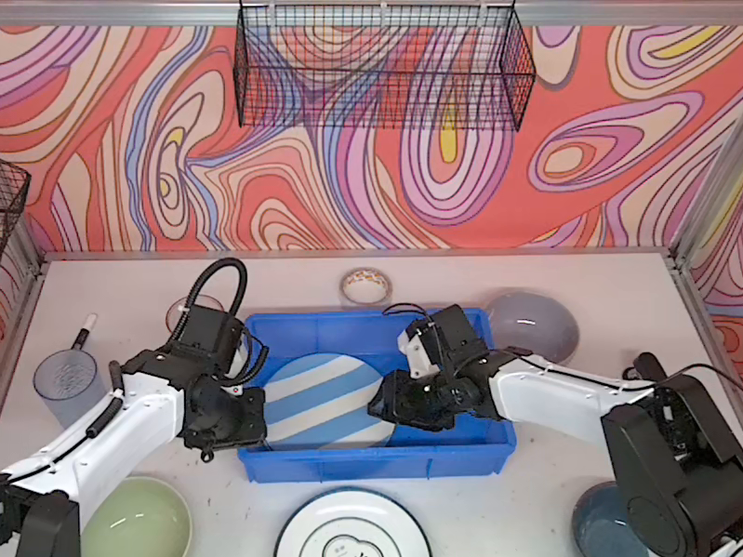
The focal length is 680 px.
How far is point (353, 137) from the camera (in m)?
1.115
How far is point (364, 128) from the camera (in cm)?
111.4
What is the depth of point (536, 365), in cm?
71.1
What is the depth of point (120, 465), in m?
0.553
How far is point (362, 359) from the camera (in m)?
1.058
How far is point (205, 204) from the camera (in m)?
1.203
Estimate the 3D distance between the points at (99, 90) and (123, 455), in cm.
68.9
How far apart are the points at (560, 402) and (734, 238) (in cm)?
71.7
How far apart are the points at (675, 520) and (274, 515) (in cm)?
52.2
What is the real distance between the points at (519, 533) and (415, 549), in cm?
15.8
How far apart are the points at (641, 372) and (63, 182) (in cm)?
98.0
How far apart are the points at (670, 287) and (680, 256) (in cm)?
10.7
